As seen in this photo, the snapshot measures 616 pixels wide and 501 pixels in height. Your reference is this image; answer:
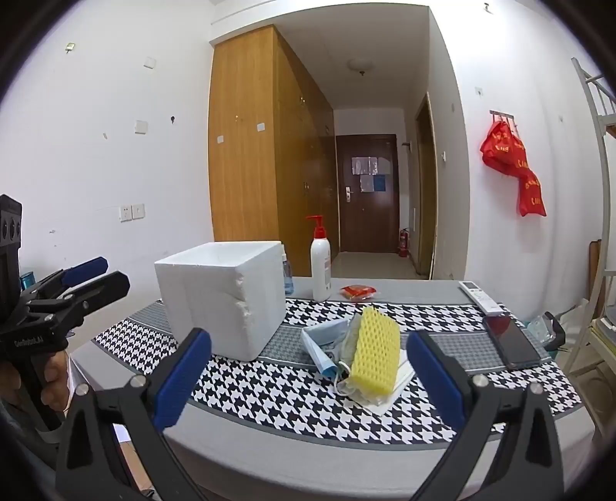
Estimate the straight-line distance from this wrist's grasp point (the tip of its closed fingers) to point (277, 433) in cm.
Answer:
18.1

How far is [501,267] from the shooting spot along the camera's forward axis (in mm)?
1157

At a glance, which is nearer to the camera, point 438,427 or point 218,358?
point 438,427

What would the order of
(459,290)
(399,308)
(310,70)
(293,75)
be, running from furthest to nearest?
(310,70) > (293,75) > (459,290) > (399,308)

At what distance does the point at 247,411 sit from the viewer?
0.246 metres

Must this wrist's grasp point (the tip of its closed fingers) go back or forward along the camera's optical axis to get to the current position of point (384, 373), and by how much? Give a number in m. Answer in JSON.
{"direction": "forward", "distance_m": 0.122}

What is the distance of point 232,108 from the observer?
1.480 metres

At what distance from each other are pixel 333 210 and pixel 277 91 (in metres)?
2.342

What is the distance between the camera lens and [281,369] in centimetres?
33.0

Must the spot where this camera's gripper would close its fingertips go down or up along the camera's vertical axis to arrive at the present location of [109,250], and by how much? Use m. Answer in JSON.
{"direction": "up", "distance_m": 0.101}

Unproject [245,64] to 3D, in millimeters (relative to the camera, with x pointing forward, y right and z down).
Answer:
(1341, -505, -1581)

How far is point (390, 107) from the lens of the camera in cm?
322.9

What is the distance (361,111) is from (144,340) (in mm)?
4271

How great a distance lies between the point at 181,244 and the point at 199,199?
1.274 ft

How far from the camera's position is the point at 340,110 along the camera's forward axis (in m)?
3.484

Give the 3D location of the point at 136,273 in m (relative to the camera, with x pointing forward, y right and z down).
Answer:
(1.111, -1.002, 0.064)

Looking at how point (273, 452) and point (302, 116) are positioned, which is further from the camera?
point (302, 116)

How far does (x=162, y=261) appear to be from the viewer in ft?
1.138

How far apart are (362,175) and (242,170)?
2646 millimetres

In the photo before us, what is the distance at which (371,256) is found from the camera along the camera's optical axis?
3824 millimetres

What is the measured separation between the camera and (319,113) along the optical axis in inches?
103.56

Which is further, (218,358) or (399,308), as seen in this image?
(399,308)

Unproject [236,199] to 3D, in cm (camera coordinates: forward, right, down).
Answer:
(167.8, -53.9, -47.4)

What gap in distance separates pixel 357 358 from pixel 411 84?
3323 mm

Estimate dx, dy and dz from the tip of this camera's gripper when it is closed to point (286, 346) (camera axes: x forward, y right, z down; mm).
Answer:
(259, -40, 108)

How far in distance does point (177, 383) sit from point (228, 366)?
30.0 centimetres

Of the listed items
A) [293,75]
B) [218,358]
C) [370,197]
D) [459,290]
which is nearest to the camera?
[218,358]
